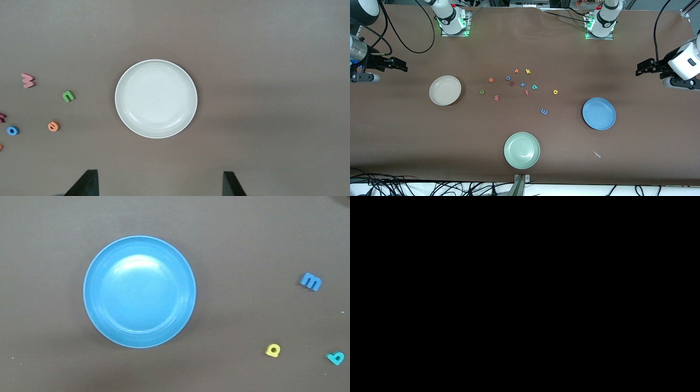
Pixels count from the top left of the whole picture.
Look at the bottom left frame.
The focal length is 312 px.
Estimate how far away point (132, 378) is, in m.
0.61
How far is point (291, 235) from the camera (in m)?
0.57
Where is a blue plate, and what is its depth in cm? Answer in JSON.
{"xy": [139, 291], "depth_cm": 56.7}
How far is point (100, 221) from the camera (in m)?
0.54
